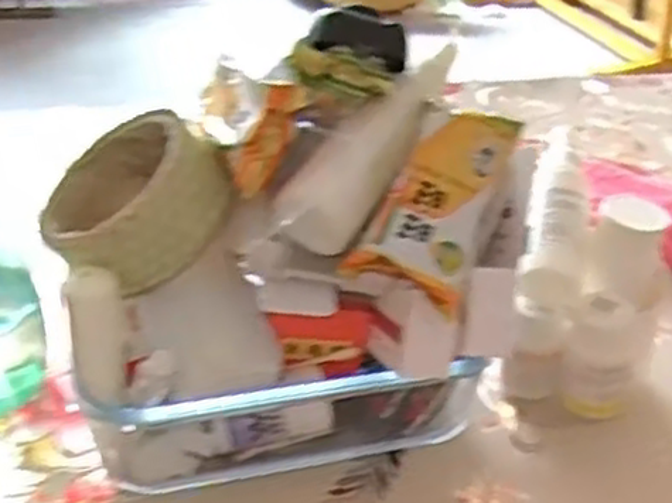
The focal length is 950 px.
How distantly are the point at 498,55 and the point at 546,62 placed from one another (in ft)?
0.473

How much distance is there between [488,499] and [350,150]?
18.6 centimetres

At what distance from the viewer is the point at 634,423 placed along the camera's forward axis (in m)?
0.516

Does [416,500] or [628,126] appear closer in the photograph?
[416,500]

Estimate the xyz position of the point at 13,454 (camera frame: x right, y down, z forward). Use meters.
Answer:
(-0.162, 0.102, 0.484)

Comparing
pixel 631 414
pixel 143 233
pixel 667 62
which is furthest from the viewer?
pixel 667 62

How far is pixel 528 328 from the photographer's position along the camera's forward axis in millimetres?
510

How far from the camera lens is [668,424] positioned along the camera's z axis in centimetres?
51.7

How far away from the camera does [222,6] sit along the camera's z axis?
2574 millimetres

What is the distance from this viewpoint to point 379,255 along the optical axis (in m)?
0.413

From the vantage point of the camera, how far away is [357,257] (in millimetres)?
419

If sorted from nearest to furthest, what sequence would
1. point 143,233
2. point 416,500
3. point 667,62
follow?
point 143,233
point 416,500
point 667,62

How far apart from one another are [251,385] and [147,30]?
218.2 centimetres

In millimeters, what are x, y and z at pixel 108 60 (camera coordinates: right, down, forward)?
(-575, -484, 2423)

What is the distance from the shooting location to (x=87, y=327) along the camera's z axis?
1.383 feet

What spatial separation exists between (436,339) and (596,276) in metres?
0.124

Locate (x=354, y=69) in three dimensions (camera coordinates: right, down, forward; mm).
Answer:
(9, -85, 445)

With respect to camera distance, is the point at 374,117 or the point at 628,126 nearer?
the point at 374,117

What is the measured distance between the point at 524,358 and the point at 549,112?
1.390 ft

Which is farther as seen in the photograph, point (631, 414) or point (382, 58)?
point (631, 414)

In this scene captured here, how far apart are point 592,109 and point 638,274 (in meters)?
0.407

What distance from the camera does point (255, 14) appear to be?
2.596 metres

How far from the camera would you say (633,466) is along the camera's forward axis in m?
0.488
